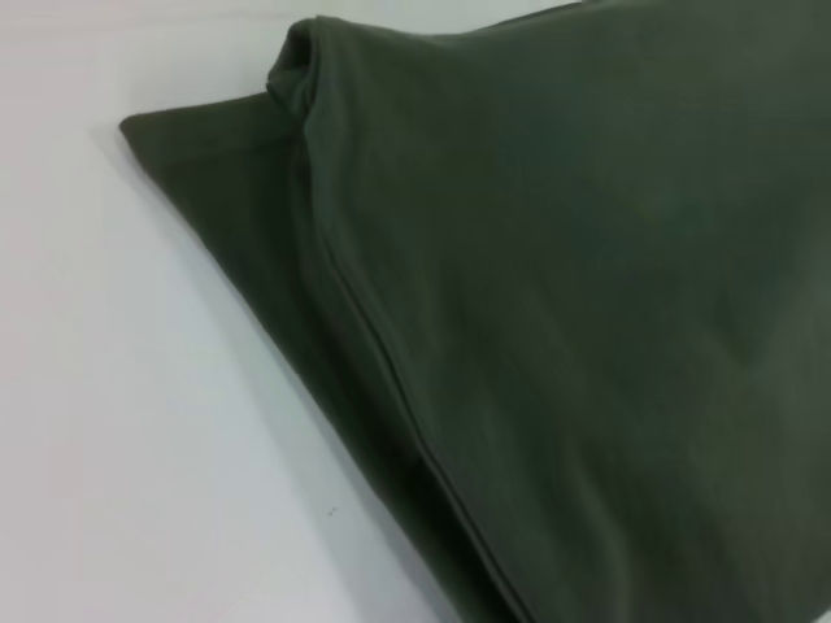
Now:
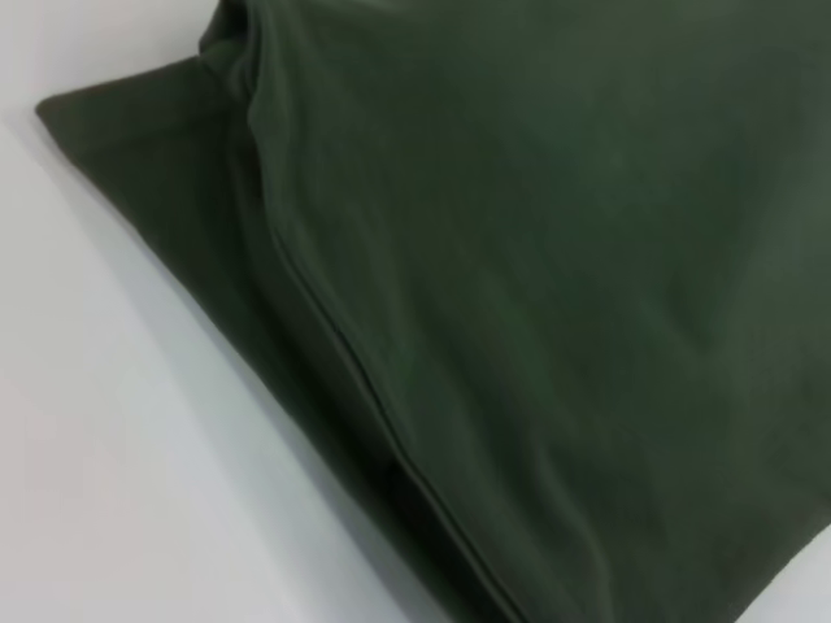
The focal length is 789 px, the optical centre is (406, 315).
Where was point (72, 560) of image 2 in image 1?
out of view
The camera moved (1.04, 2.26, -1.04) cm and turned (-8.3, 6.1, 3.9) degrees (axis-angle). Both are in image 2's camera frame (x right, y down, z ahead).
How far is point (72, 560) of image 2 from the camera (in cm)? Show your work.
Same point in image 1: out of view, so can't triangulate
Depth ≈ 18.2 cm
